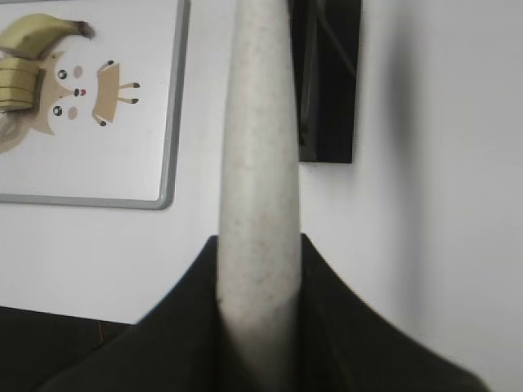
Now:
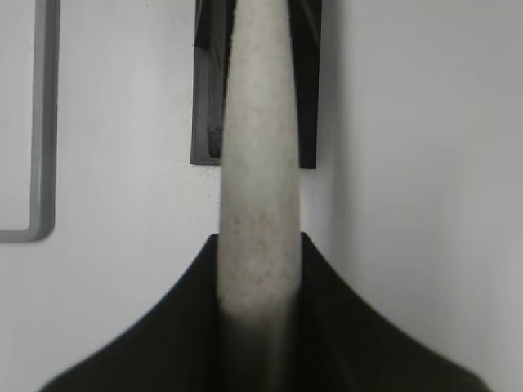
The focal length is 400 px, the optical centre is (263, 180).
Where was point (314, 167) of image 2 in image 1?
[350, 161]
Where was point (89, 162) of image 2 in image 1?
[198, 157]
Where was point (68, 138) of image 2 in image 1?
[185, 142]
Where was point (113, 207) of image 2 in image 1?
[212, 188]
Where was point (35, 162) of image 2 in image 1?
[164, 157]
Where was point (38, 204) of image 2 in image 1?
[165, 184]
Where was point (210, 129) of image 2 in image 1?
hidden
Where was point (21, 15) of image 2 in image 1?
[162, 64]
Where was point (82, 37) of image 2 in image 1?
[198, 77]
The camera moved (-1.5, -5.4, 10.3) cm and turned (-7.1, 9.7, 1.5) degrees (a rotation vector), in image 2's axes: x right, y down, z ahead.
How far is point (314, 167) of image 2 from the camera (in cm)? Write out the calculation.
In image 1: (350, 161)
Lens distortion: small
With the camera's turn undone = (350, 161) rotated by (7.1, -9.7, -1.5) degrees = (280, 110)
Shift in y = 110 − 167 = -57 px
Pixels from centre = 110 − 180 = -70 px
Depth = (focal length × move down − pixels from centre × move ahead) / shift = (400 × (-5.4) − (-70) × 10.3) / (-57) = (-2160 − (-721)) / (-57) = -1439 / (-57) = 25.2 cm
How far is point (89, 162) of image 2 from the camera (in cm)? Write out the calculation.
In image 1: (198, 157)
Lens distortion: small
With the camera's turn undone = (198, 157) rotated by (7.1, -9.7, -1.5) degrees = (123, 107)
Shift in y = 107 − 162 = -55 px
Pixels from centre = 107 − 180 = -73 px
Depth = (focal length × move down − pixels from centre × move ahead) / shift = (400 × (-5.4) − (-73) × 10.3) / (-55) = (-2160 − (-751.9)) / (-55) = -1408.1 / (-55) = 25.6 cm
